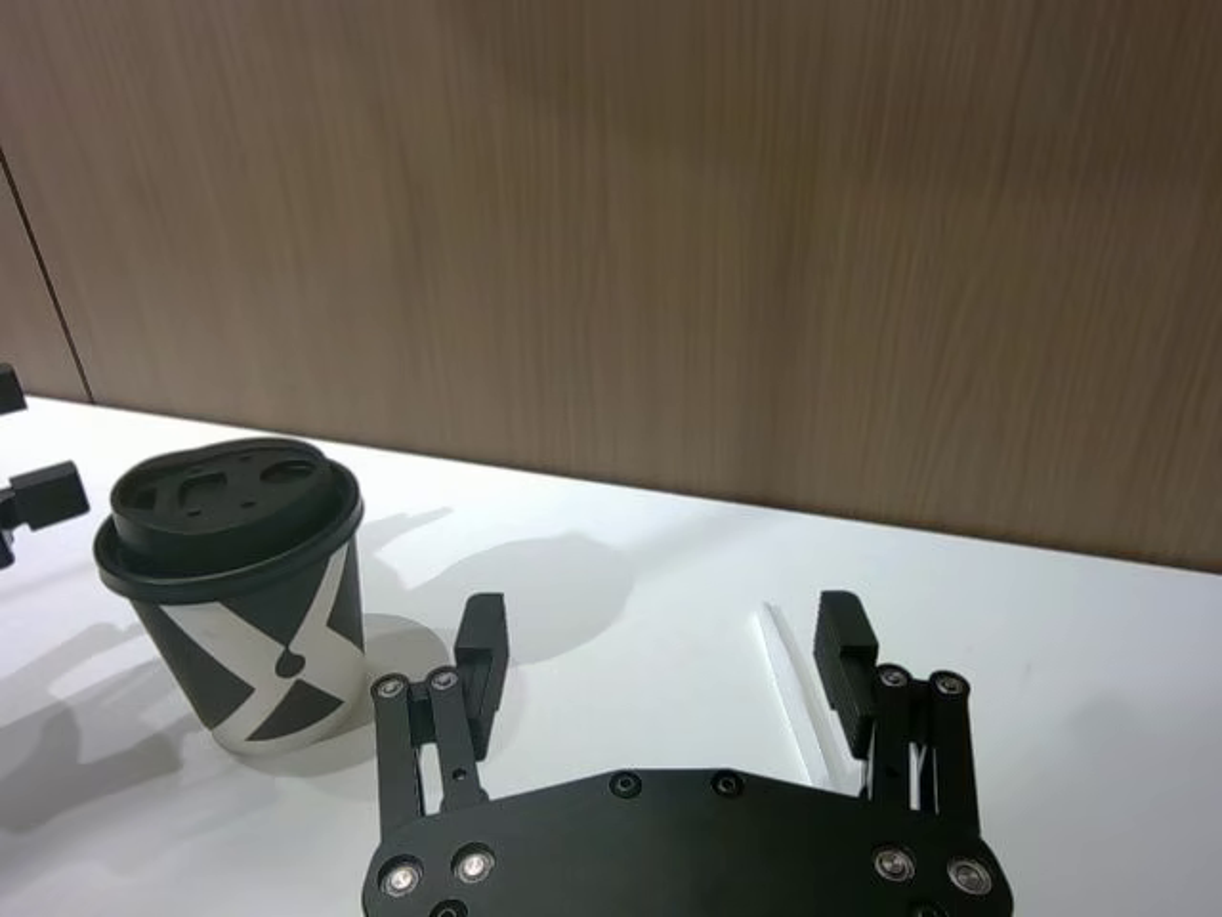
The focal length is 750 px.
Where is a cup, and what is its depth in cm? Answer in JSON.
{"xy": [226, 539], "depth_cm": 24.2}
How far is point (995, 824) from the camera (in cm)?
26.9
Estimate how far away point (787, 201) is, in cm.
36.2
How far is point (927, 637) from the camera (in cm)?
35.1
